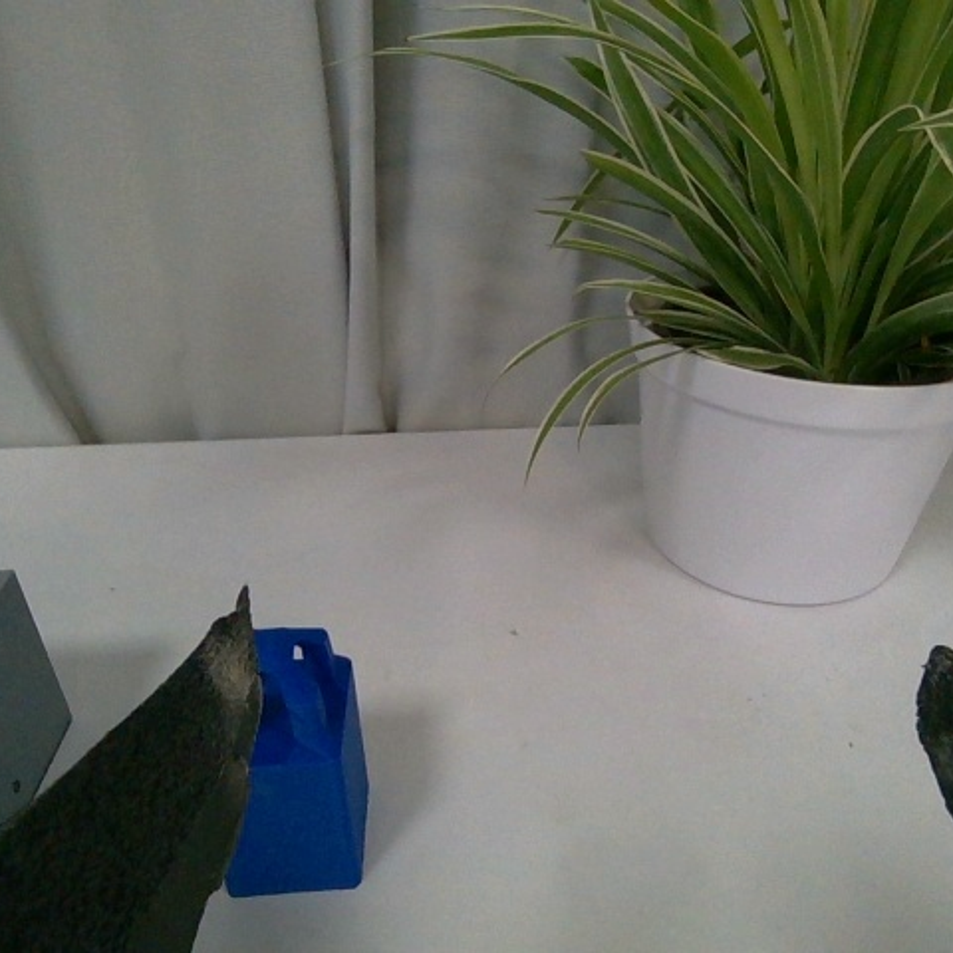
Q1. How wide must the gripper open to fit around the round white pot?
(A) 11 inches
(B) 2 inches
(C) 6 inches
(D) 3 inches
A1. C

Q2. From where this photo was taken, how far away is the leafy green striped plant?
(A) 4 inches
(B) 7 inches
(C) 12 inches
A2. C

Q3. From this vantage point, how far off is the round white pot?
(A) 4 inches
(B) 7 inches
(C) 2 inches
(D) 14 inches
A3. D

